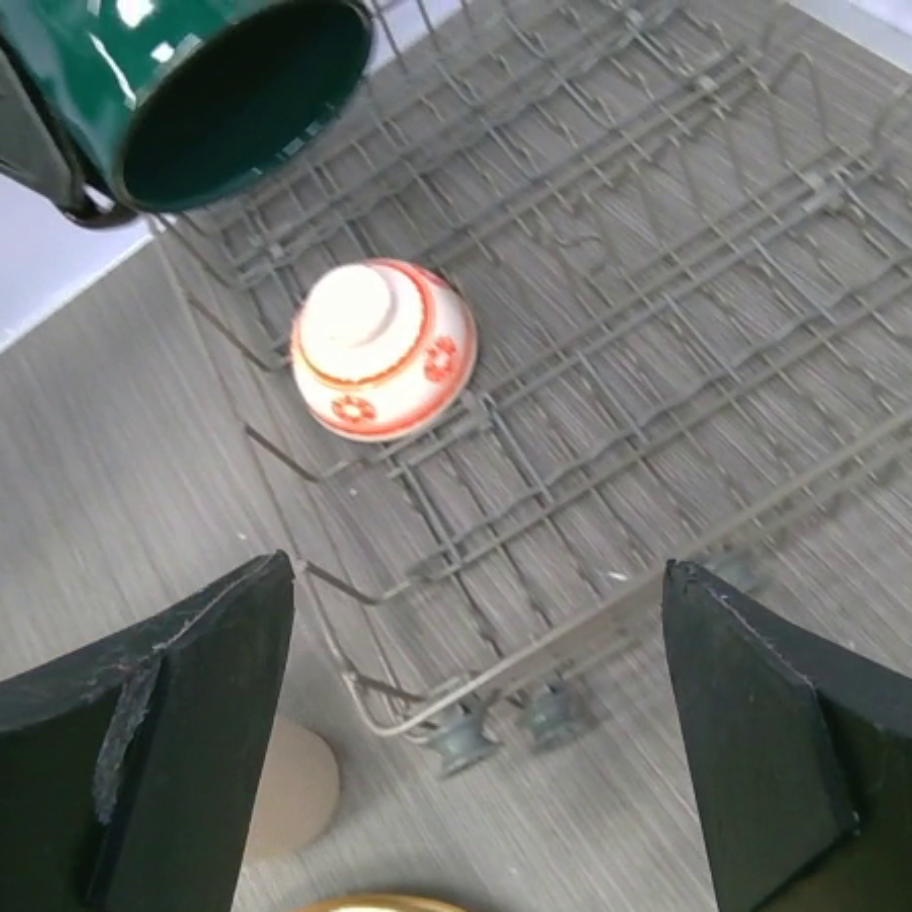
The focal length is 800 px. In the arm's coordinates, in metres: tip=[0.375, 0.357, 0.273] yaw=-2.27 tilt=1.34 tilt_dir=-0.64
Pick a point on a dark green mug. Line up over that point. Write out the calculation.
Dark green mug: at (185, 96)
Going straight down, the gripper lands at: (614, 755)
Gap right in the picture ~ -0.098 m
Gap up in the picture ~ 0.171 m
Picture right, in the arm's axes = (cos(yaw), sin(yaw)) = (cos(-2.27), sin(-2.27)) = (-0.644, -0.765)
Picture up, in the arm's axes = (-sin(yaw), cos(yaw)) = (0.765, -0.644)
Move = gap right * picture right + gap up * picture up = -0.098 * (-0.644, -0.765) + 0.171 * (0.765, -0.644) = (0.194, -0.035) m
New position = tip + move = (0.375, 0.357) + (0.194, -0.035) = (0.569, 0.322) m
Distance to move = sqrt(0.194**2 + (-0.035)**2) = 0.197 m
Lined up before moving (within 0.02 m)? 0.197 >= 0.02, so no
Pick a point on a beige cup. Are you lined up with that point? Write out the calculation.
Beige cup: at (296, 799)
Going straight down, the gripper lands at: (614, 755)
Gap right in the picture ~ -0.132 m
Gap up in the picture ~ -0.021 m
Picture right, in the arm's axes = (cos(yaw), sin(yaw)) = (cos(-2.27), sin(-2.27)) = (-0.644, -0.765)
Picture up, in the arm's axes = (-sin(yaw), cos(yaw)) = (0.765, -0.644)
Move = gap right * picture right + gap up * picture up = -0.132 * (-0.644, -0.765) + (-0.021) * (0.765, -0.644) = (0.069, 0.115) m
New position = tip + move = (0.375, 0.357) + (0.069, 0.115) = (0.444, 0.472) m
Distance to move = sqrt(0.069**2 + 0.115**2) = 0.134 m
Lined up (within 0.02 m)? 0.134 >= 0.02, so no
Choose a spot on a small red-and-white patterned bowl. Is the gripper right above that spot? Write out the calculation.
Small red-and-white patterned bowl: at (384, 335)
Going straight down, the gripper lands at: (614, 755)
Gap right in the picture ~ -0.103 m
Gap up in the picture ~ 0.210 m
Picture right, in the arm's axes = (cos(yaw), sin(yaw)) = (cos(-2.27), sin(-2.27)) = (-0.644, -0.765)
Picture up, in the arm's axes = (-sin(yaw), cos(yaw)) = (0.765, -0.644)
Move = gap right * picture right + gap up * picture up = -0.103 * (-0.644, -0.765) + 0.210 * (0.765, -0.644) = (0.227, -0.056) m
New position = tip + move = (0.375, 0.357) + (0.227, -0.056) = (0.602, 0.301) m
Distance to move = sqrt(0.227**2 + (-0.056)**2) = 0.234 m
Lined up (within 0.02 m)? 0.234 >= 0.02, so no
